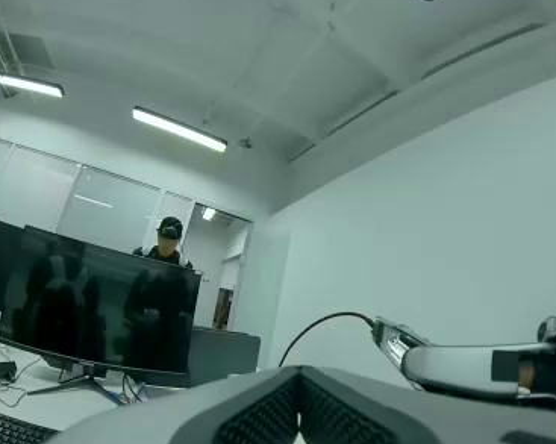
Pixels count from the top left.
The direct distance between the surface at 346,340 and the surface at 456,226 works out to four feet.
The camera is separated from the surface at 162,70 by nine feet.
From the look of it, the surface at 423,147 is five feet from the camera.
From the viewpoint of this photo, the surface at 446,315 is three feet away.
Of the surface at 346,340 and the surface at 456,226, nearest the camera position is the surface at 456,226.
Measured from the camera, the surface at 278,341 is eight feet away.
